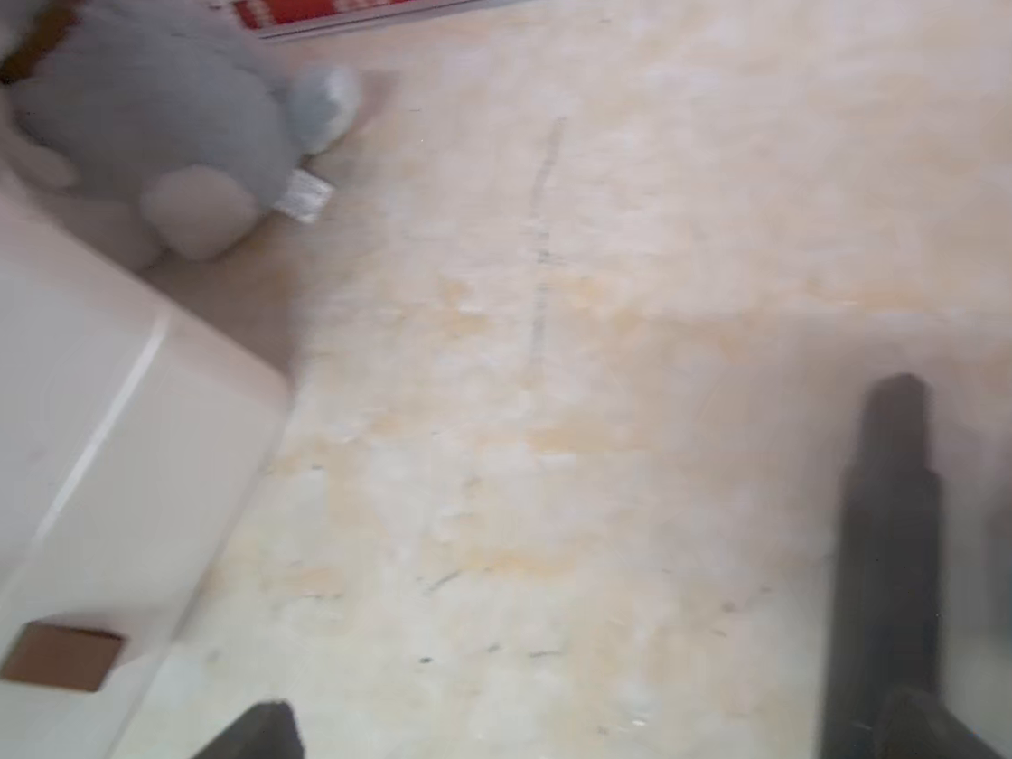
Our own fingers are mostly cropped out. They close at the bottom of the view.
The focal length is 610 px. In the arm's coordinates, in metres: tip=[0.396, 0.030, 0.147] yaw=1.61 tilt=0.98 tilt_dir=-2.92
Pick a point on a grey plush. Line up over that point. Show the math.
Grey plush: at (149, 109)
Spot straight below the gripper: (687, 758)
Error right in the picture ≈ -0.244 m
Error up in the picture ≈ 0.272 m
Picture right, in the arm's axes = (cos(yaw), sin(yaw)) = (cos(1.61), sin(1.61)) = (-0.039, 0.999)
Picture up, in the arm's axes = (-sin(yaw), cos(yaw)) = (-0.999, -0.039)
Move = error right · picture right + error up · picture up = -0.244 · (-0.039, 0.999) + 0.272 · (-0.999, -0.039) = (-0.262, -0.254) m
New position = tip + move = (0.396, 0.030) + (-0.262, -0.254) = (0.134, -0.224) m
Length of the move = √((-0.262)² + (-0.254)²) = 0.365 m
Lined up before the move (within 0.02 m)? 0.365 ≥ 0.02, so no
